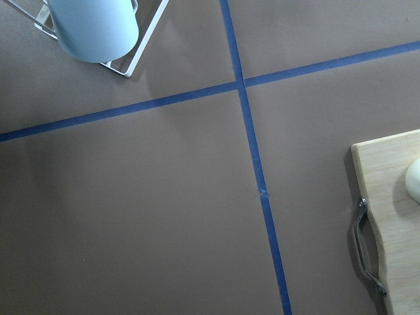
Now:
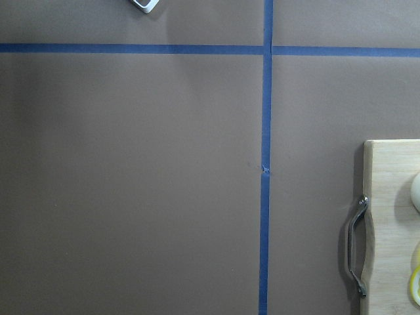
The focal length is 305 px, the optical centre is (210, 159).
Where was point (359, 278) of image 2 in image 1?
[377, 278]
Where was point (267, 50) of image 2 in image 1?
[240, 84]
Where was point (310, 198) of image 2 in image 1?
[310, 210]
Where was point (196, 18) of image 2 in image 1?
[171, 71]
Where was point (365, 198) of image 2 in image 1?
[363, 200]
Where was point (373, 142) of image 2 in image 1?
[357, 145]
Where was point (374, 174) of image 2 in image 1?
[366, 175]
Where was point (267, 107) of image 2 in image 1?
[251, 134]
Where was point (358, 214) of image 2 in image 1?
[360, 216]
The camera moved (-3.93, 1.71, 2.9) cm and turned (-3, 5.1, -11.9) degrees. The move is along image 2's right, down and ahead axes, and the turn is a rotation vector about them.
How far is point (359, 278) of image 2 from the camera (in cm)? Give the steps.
Same point in image 1: (377, 278)
Lens distortion: small
Without the rotation = (377, 278) rotated by (3, -5.1, 11.9) degrees = (316, 283)
Parallax in x = 316 - 359 = -43 px
Pixels from centre = 316 - 210 = 106 px
Depth = (focal length * move right - pixels from centre * move ahead) / parallax = (305 * (-3.93) - 106 * 2.9) / (-43) = (-1198.65 - 307.4) / (-43) = -1506.05 / (-43) = 35.0 cm
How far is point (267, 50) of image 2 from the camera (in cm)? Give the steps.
Same point in image 1: (240, 84)
Lens distortion: small
Without the rotation = (240, 84) rotated by (3, -5.1, 11.9) degrees = (230, 73)
Parallax in x = 230 - 267 = -37 px
Pixels from centre = 230 - 210 = 20 px
Depth = (focal length * move right - pixels from centre * move ahead) / parallax = (305 * (-3.93) - 20 * 2.9) / (-37) = (-1198.65 - 58) / (-37) = -1256.65 / (-37) = 34.0 cm
